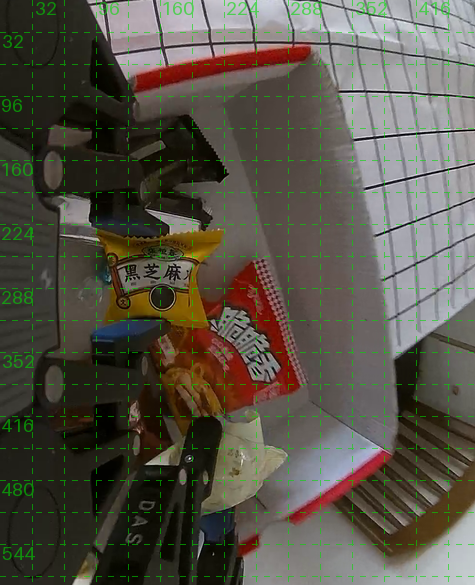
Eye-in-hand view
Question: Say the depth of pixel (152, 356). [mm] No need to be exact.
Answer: 232mm

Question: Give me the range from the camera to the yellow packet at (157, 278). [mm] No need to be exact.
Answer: 145mm

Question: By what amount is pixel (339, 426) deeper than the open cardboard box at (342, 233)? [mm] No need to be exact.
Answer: 88mm

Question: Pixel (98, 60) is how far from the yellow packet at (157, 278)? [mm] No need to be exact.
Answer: 89mm

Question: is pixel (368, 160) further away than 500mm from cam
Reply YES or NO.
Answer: NO

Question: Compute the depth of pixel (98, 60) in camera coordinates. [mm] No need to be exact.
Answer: 70mm

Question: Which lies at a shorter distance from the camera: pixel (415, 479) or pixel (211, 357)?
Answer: pixel (211, 357)

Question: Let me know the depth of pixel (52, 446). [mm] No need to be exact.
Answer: 58mm

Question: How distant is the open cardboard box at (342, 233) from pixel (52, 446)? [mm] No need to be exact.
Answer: 185mm

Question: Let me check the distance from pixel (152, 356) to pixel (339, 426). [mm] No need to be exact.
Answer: 171mm

